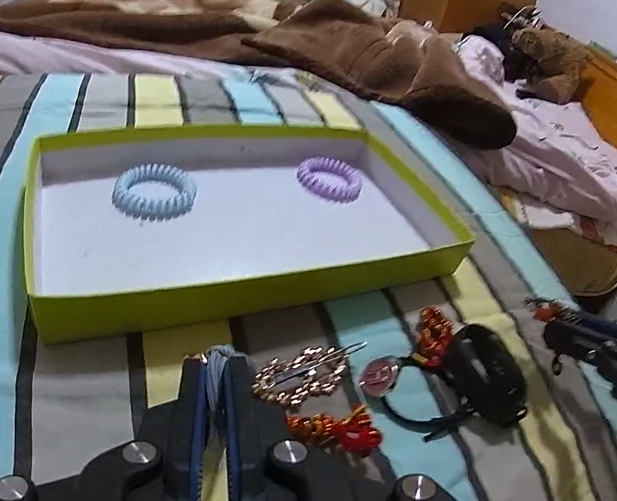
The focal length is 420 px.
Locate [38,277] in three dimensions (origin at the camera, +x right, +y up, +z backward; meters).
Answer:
(-0.136, -0.013, -0.179)

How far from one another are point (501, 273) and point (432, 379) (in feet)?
0.49

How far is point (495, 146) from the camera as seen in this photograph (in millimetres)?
706

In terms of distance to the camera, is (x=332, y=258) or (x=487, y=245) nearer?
(x=332, y=258)

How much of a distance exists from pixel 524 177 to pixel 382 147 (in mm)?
572

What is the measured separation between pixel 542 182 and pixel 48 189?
0.89m

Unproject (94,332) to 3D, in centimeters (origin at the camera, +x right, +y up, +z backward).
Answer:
(-9.6, -3.8, -16.9)

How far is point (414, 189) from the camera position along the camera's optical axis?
33.2 cm

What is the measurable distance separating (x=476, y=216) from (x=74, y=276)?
1.152 ft

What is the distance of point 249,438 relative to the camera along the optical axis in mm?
77

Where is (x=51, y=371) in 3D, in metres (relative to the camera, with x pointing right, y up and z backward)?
(-0.111, -0.054, -0.153)

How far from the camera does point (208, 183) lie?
289 millimetres

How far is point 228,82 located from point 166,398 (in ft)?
1.30

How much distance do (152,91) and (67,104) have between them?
3.56 inches

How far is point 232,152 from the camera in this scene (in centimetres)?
31.7

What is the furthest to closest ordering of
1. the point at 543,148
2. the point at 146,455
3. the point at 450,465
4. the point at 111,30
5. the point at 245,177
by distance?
the point at 543,148 > the point at 111,30 > the point at 245,177 > the point at 450,465 > the point at 146,455

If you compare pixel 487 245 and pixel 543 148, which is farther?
pixel 543 148

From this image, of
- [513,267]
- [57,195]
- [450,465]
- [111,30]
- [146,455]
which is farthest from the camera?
[111,30]

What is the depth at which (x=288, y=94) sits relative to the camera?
1.566 feet

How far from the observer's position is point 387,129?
1.613 ft

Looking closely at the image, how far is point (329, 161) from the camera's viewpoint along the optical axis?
1.154 feet

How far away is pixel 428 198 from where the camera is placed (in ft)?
1.05
